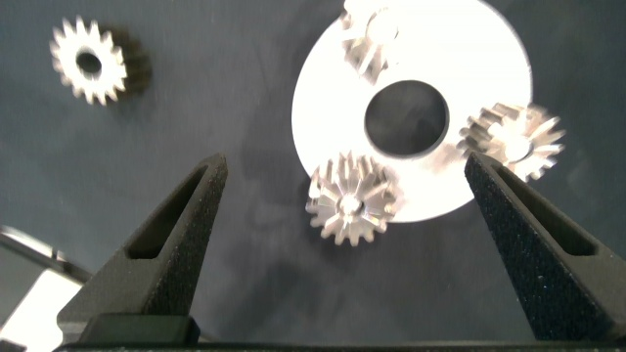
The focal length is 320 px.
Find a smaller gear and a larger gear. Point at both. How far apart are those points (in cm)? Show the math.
Smaller gear: at (90, 60), depth ≈ 19.2 cm
Larger gear: at (349, 199), depth ≈ 17.7 cm
Offset in the image plane ≈ 17.8 cm
Depth offset = 19.2 − 17.7 = 1.5 cm
Straight-line distance = √(offset in the image plane² + depth offset²) = √(17.8² + 1.5²) = 17.9 cm
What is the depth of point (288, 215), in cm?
23.0
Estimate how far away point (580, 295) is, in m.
0.069
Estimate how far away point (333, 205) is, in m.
0.179
